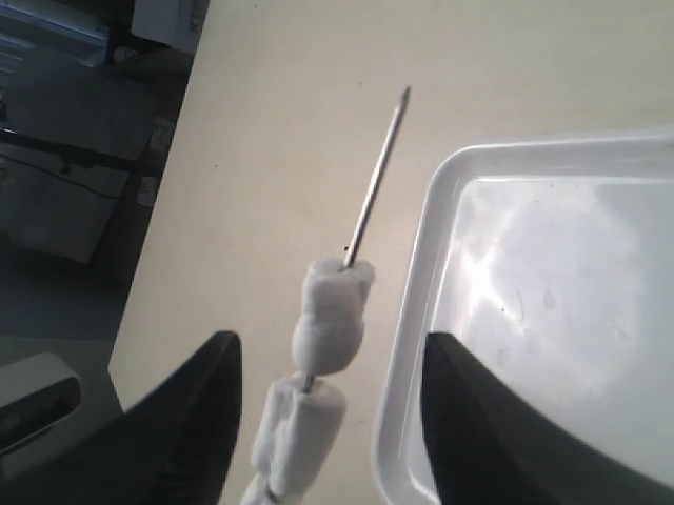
| z offset the spot at column 26, row 135 from the spot at column 654, row 437 | 1341 mm |
| the spot at column 124, row 103 camera distance | 1752 mm |
| 3D dist the spot at column 124, row 103 to the spot at column 588, row 396 | 1814 mm |
| less depth (the spot at column 567, row 39 vs the spot at column 395, row 346) | the spot at column 567, row 39 |
